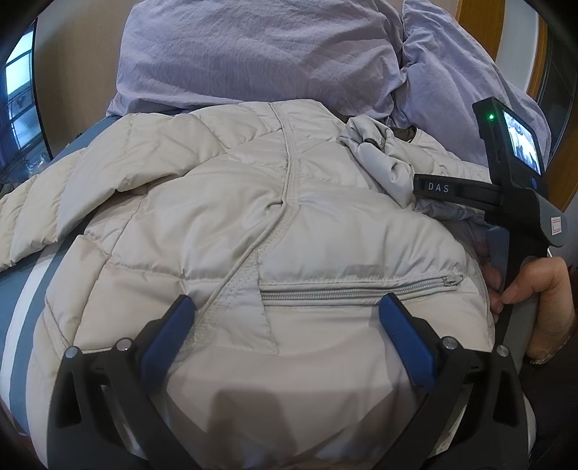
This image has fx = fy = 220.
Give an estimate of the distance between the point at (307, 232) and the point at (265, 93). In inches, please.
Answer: Approximately 12.9in.
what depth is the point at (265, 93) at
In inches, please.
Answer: Looks like 13.1in.
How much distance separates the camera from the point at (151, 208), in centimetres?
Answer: Estimated at 13.8cm.
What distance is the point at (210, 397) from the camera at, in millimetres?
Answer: I'd estimate 71mm.
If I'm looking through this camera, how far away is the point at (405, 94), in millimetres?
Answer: 339mm from the camera.
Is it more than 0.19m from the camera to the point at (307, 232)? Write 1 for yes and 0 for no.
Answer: 0
